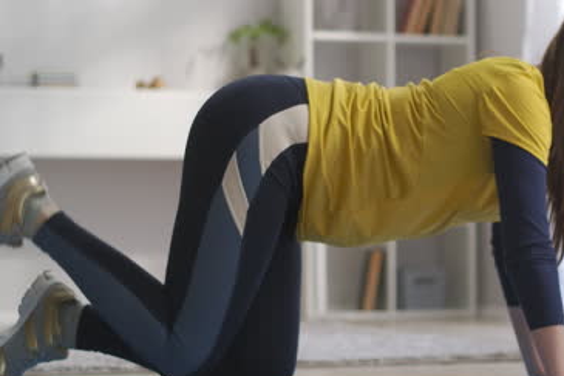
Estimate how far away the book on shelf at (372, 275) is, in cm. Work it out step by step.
Edges: (377, 247), (368, 311)
Real size ≈ 28.2 cm
Apparent size = sqrt((377 - 368)^2 + (311 - 247)^2) = 65 px
Focal length ≈ 1000 px
Distance = focal length * real size / apparent size = 1000 * 28.2 / 65 = 433.8 cm
